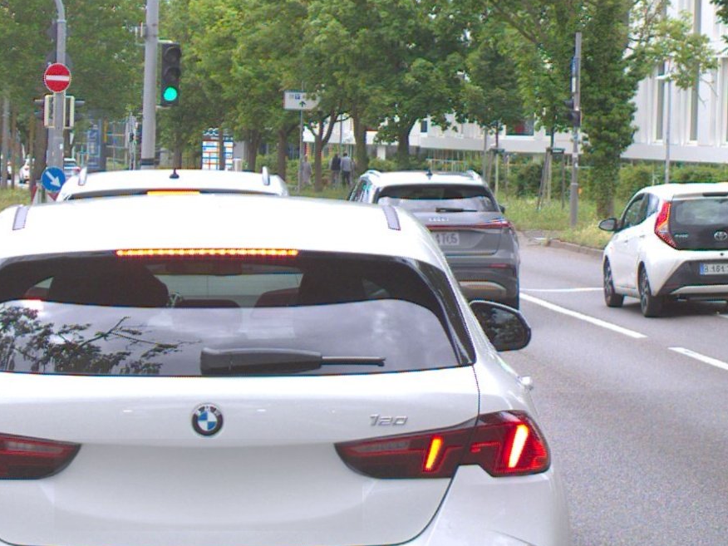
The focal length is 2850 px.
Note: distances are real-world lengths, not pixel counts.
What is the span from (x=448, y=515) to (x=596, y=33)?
192 ft

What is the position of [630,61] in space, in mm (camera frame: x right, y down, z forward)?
(6104, -4827, 65365)

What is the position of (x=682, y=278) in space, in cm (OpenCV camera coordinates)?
(336, 6, 3020)

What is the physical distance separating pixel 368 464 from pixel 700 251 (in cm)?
2403

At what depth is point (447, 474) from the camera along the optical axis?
6537mm

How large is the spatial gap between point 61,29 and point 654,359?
41.1 m

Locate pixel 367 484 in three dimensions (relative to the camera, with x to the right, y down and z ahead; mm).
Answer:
(9, 481, 6558)

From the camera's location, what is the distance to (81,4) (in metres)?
66.4

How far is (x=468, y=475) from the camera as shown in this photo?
6533 millimetres

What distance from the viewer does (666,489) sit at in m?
14.3

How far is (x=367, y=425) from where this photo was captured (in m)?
6.52

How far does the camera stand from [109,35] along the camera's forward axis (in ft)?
214

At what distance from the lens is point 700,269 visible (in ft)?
99.2

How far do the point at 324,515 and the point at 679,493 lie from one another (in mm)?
7876

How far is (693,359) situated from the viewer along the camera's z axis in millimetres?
24530

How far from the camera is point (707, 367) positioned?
23472 mm
